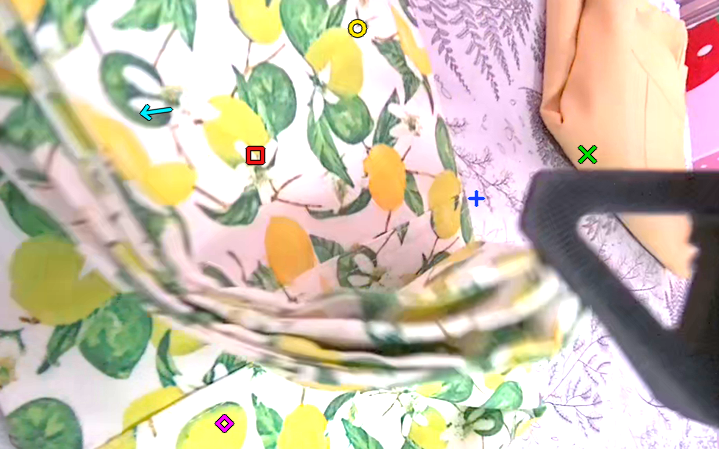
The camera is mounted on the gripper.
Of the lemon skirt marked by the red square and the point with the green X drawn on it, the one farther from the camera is the point with the green X drawn on it.
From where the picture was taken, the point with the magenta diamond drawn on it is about 6.4 inches away.
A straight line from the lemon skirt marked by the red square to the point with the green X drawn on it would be 9.8 inches long.
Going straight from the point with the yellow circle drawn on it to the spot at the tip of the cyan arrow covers 3.9 inches.
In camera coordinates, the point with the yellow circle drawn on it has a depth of 8.7 inches.
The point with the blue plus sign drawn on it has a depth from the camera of 11.4 inches.
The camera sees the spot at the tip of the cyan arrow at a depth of 6.0 inches.
